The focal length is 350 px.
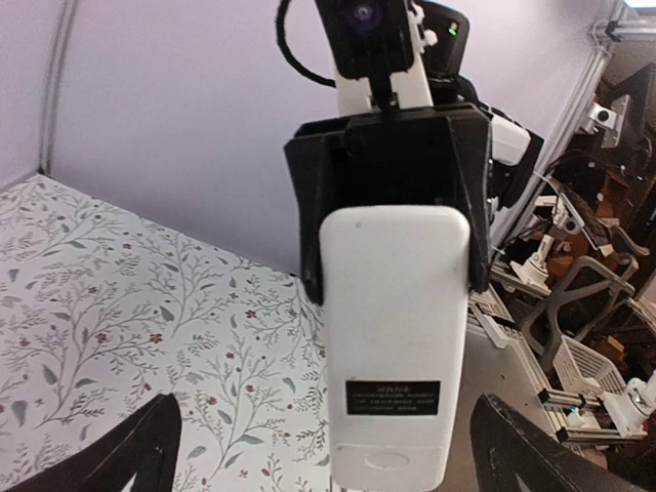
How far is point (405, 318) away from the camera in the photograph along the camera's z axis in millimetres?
121

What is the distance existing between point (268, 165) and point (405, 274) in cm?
56.8

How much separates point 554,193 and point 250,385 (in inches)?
27.45

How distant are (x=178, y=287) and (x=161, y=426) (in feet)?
1.567

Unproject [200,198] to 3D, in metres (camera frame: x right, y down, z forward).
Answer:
(-0.252, -0.085, 0.675)

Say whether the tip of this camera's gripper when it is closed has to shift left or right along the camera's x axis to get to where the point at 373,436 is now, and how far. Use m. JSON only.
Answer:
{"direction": "right", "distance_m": 0.020}

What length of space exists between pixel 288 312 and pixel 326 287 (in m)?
0.475

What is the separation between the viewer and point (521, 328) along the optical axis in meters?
1.556

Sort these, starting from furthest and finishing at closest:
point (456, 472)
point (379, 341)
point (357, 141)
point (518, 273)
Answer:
point (518, 273)
point (456, 472)
point (357, 141)
point (379, 341)

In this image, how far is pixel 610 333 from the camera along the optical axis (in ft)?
7.125

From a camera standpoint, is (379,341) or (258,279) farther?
(258,279)

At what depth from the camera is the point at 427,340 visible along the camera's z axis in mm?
120

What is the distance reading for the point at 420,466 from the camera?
131mm

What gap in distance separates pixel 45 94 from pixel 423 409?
0.861m

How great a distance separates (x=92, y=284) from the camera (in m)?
0.439

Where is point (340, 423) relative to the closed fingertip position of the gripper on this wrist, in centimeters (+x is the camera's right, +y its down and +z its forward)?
(0.6, 2.5, 4.2)

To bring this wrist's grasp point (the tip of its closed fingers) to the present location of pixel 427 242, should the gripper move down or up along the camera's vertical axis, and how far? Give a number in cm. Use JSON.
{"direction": "up", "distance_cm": 5.2}

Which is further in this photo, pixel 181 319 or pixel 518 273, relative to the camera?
pixel 518 273

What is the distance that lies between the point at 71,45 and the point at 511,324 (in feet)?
4.286

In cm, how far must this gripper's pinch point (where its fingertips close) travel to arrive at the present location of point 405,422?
5.4

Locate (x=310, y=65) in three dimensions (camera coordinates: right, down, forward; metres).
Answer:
(-0.026, -0.308, 0.563)

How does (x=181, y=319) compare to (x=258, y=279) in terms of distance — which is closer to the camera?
(x=181, y=319)

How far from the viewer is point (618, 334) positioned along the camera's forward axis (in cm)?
215.3

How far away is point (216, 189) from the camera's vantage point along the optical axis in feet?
2.189

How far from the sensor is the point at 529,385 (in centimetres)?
65.3

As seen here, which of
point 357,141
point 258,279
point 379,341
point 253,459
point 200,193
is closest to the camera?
point 379,341

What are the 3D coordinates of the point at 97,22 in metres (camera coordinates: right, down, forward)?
(-0.460, -0.442, 0.509)
